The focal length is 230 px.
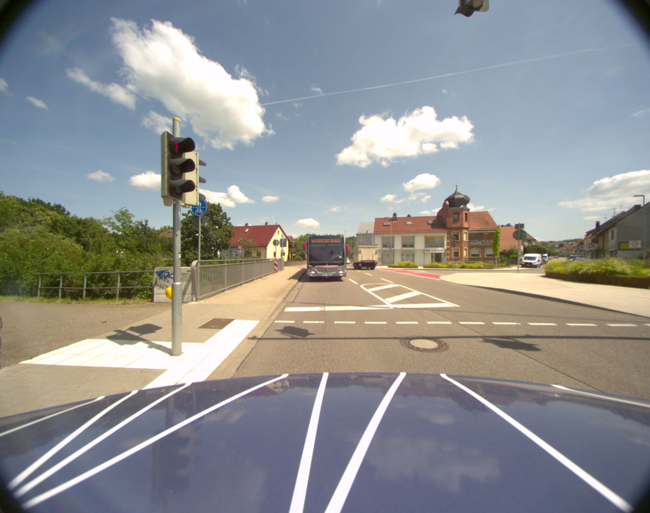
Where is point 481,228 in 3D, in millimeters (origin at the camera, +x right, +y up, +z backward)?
(27342, 5337, -40120)

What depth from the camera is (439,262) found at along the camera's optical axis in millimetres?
34066

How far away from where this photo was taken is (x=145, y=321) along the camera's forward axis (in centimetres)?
557

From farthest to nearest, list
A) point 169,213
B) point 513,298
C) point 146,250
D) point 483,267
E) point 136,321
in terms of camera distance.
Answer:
point 146,250, point 483,267, point 513,298, point 136,321, point 169,213

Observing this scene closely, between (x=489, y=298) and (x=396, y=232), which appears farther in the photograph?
(x=396, y=232)

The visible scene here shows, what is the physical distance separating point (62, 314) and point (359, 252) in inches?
938

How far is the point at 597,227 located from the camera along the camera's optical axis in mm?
54468

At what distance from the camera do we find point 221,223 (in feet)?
124

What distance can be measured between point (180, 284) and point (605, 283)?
17196 mm

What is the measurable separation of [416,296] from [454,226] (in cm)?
3507

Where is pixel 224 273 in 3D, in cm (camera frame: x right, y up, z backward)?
(-412, -61, -927)

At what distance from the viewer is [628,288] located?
9.50 meters

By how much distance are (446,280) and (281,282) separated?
1054 centimetres

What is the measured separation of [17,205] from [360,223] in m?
63.1

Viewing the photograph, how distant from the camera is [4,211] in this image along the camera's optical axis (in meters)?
22.3

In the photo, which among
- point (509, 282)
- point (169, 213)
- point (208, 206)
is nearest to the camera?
point (169, 213)

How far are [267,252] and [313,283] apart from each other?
35.1m

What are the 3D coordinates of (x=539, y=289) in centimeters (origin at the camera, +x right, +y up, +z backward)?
(931, -132, -998)

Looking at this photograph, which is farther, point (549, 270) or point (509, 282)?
point (549, 270)

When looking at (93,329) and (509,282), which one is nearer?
(93,329)

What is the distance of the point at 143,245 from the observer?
4060 cm

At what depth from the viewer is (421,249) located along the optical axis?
132ft

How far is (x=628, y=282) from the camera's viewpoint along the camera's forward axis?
374 inches
